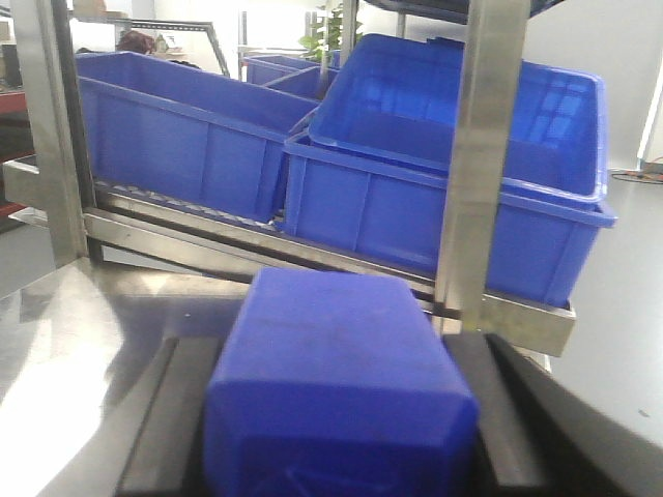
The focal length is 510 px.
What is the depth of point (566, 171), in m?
0.90
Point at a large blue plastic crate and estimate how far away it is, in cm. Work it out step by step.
Position in the image: (339, 398)
Edge pixels: (210, 383), (464, 383)
Size in the image = 464 − 210 = 254 px
Real size ≈ 3.9 cm
Distance from the camera = focal length × real size / size in the image = 510 × 3.9 / 254 = 7.8 cm
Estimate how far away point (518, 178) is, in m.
0.91
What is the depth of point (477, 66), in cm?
57.6
